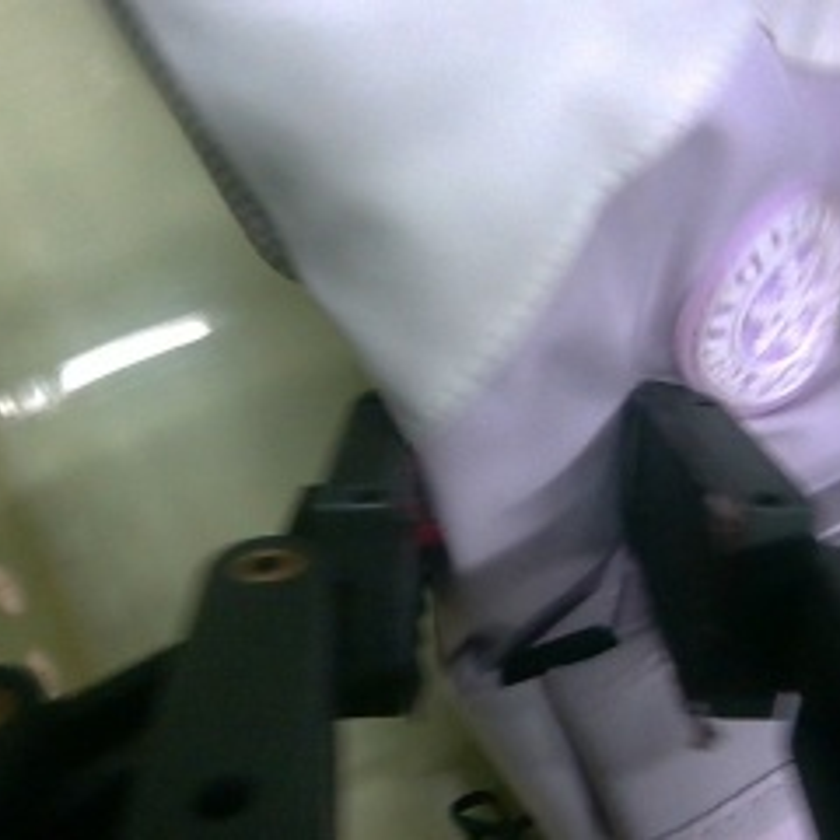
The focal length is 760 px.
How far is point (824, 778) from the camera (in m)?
0.060
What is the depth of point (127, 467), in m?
0.155
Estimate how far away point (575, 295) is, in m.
0.077
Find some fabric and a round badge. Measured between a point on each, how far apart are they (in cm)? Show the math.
Fabric: at (544, 435), depth ≈ 8.5 cm
Round badge: at (764, 302), depth ≈ 8.3 cm
Offset across the image ≈ 2.8 cm
Depth offset = 8.5 - 8.3 = 0.2 cm
Total distance = √(offset across the image² + depth offset²) = √(2.8² + 0.2²) = 2.8 cm
